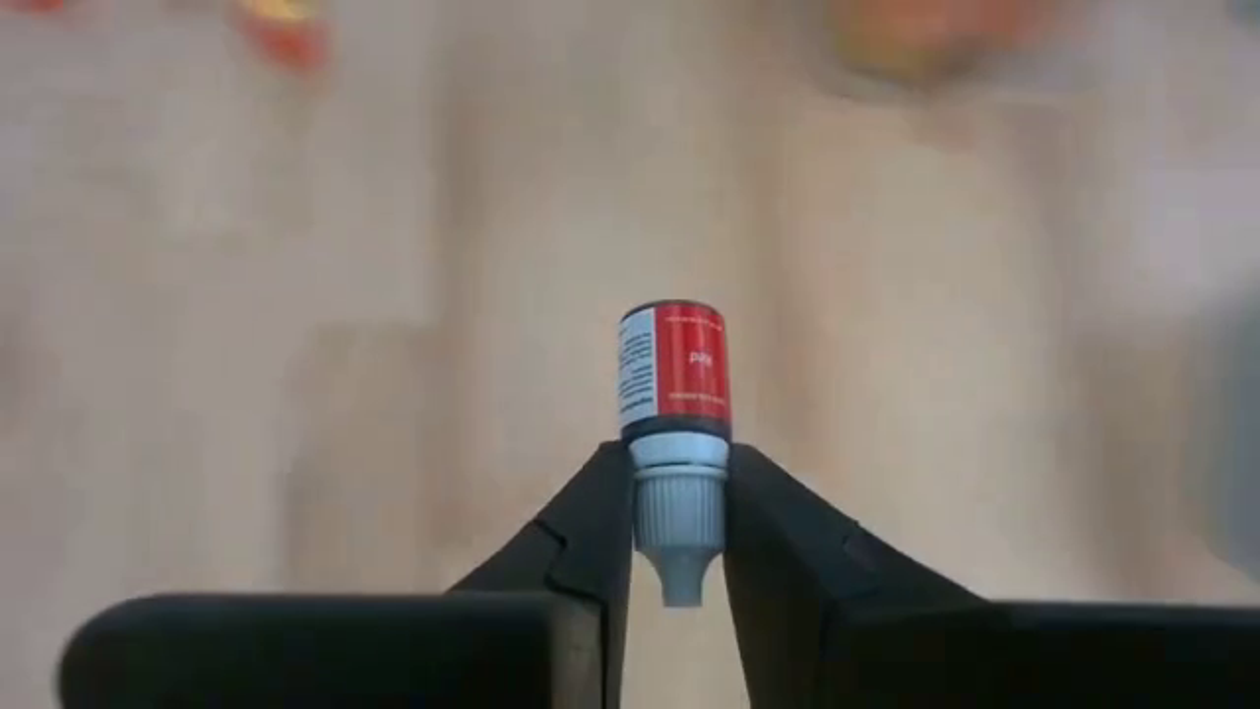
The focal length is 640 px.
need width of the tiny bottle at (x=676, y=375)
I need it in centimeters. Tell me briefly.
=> The estimated width of the tiny bottle at (x=676, y=375) is 1.5 cm.
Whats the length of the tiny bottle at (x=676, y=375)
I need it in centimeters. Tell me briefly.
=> Along its longest axis, the tiny bottle at (x=676, y=375) measures 4.7 cm.
